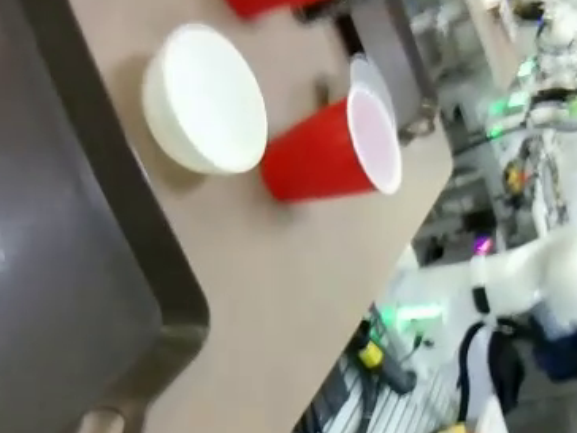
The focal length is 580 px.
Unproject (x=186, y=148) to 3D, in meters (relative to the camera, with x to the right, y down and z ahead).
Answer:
(-0.071, -0.048, 0.396)

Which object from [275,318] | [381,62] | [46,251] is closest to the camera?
[46,251]

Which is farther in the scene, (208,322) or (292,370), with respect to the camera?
(292,370)

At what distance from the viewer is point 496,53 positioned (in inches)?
93.52

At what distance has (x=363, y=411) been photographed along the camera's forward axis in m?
0.877

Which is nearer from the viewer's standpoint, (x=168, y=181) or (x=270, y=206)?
(x=168, y=181)

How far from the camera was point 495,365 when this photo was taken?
2598mm

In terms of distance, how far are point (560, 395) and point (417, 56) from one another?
382.8 cm

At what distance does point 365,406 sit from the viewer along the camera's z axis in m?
0.887

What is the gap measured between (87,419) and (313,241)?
1.065ft

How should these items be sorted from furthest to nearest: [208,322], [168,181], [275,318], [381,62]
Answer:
[381,62] > [275,318] > [168,181] > [208,322]

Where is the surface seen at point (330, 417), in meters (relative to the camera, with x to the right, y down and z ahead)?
(0.059, 0.286, 0.783)

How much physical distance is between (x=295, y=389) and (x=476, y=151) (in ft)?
7.544

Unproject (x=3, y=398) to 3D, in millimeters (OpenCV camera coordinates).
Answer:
(-150, 93, 266)

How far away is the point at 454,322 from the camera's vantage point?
1.033m

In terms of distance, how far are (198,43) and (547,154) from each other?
118.19 inches

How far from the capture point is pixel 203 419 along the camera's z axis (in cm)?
38.9

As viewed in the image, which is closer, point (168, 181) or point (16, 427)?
point (16, 427)

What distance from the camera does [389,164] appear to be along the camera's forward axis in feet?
1.721

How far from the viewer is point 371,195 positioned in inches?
29.19

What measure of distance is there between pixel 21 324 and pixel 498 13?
277.7 centimetres

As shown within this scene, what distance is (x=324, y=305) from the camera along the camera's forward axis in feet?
1.871

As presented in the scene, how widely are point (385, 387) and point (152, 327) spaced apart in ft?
2.242
